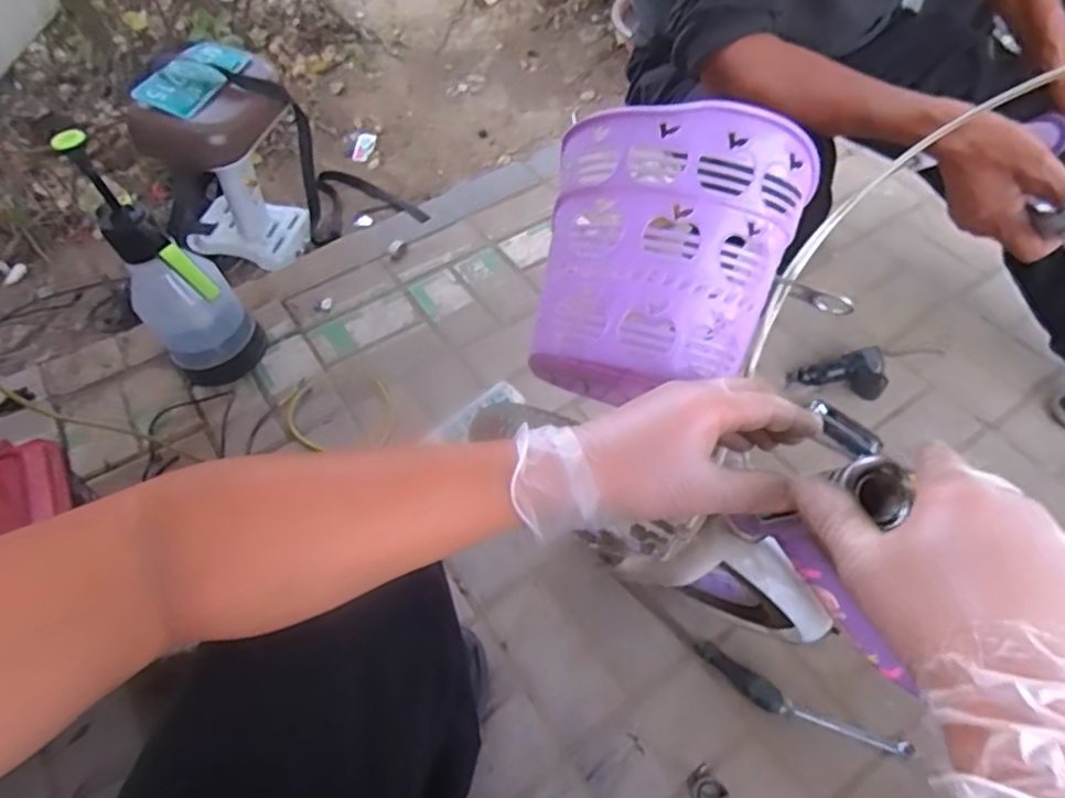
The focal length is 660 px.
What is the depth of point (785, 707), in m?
0.756
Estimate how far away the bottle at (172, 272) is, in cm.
96.2
